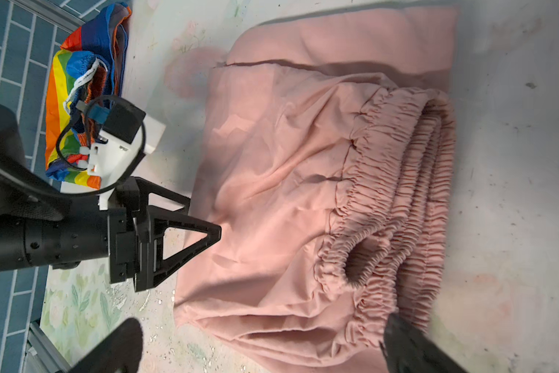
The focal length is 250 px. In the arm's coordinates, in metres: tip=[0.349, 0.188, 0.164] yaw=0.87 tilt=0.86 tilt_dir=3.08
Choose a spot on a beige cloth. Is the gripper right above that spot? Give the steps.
Beige cloth: pixel (324, 174)
Going straight down, the gripper lands at: (334, 285)
Offset right in the image ≈ -0.006 m
Offset up in the image ≈ 0.075 m
Image right, in the arm's axes = (cos(yaw), sin(yaw)) = (cos(0.87), sin(0.87)) = (0.645, 0.764)
Image up, in the arm's axes = (-sin(yaw), cos(yaw)) = (-0.764, 0.645)
Move = offset right * image right + offset up * image up = -0.006 * (0.645, 0.764) + 0.075 * (-0.764, 0.645) = (-0.061, 0.044) m
Target = tip + move = (0.349, 0.188) + (-0.061, 0.044) = (0.288, 0.232) m
Length of the move = sqrt((-0.061)^2 + 0.044^2) = 0.075 m
Lined up (within 0.02 m)? 0.075 >= 0.02, so no
